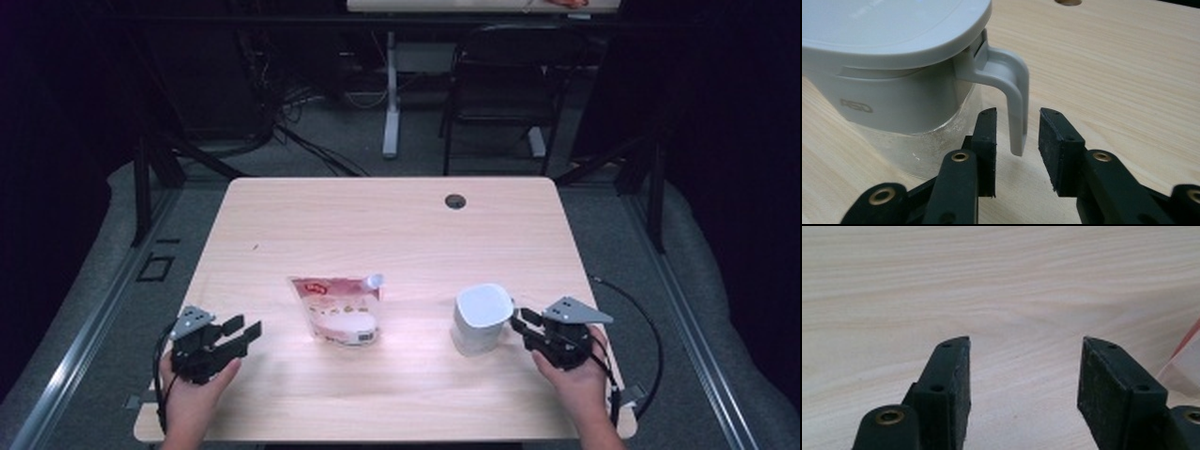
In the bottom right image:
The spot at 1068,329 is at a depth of 22 cm.
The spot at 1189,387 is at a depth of 19 cm.
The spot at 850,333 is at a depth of 19 cm.
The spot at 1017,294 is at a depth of 23 cm.
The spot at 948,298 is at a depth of 22 cm.
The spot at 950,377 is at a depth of 9 cm.
